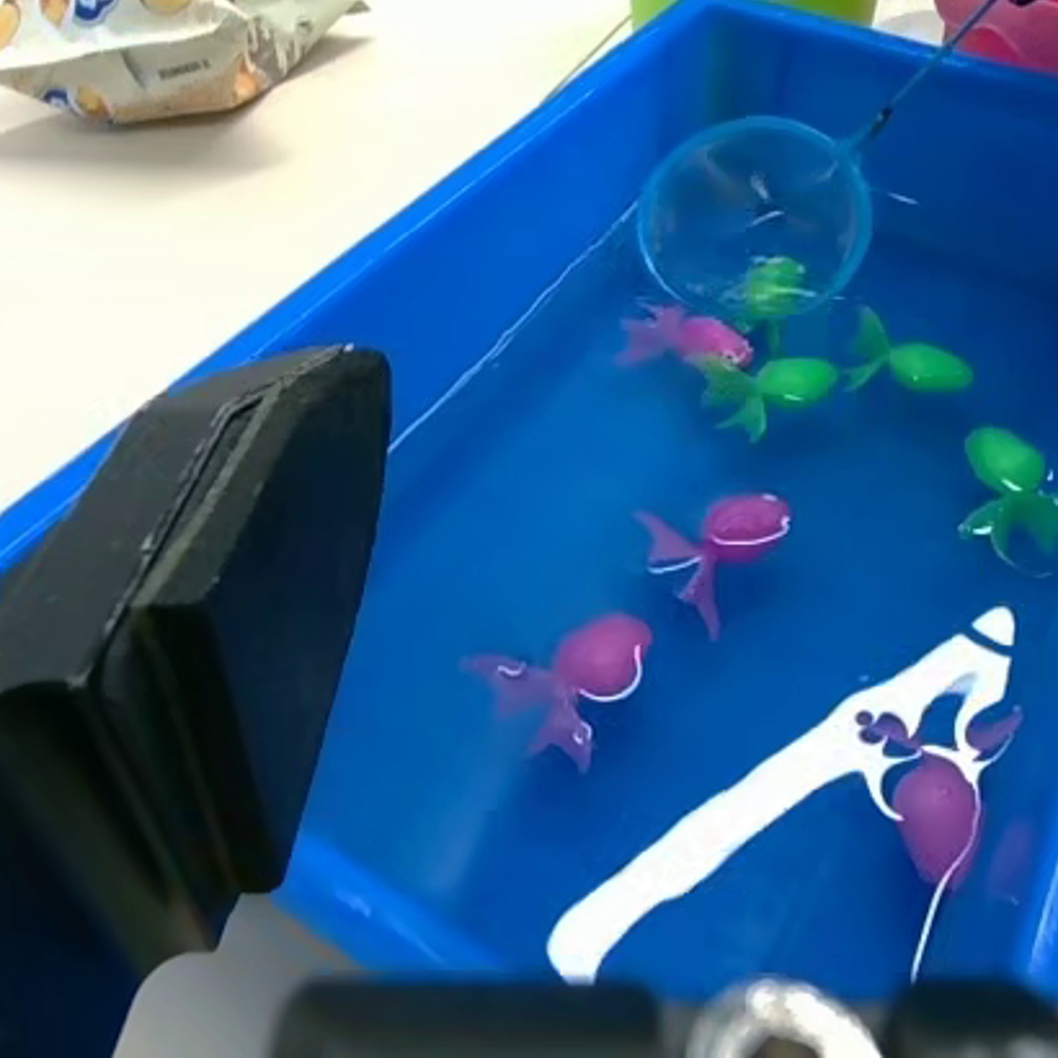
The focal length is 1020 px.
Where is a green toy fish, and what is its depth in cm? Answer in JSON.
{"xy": [1010, 465], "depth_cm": 26.1}
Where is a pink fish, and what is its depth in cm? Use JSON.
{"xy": [747, 527], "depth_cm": 24.9}
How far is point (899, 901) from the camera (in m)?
0.20
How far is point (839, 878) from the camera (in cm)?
20.1
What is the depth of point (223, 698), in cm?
6.0
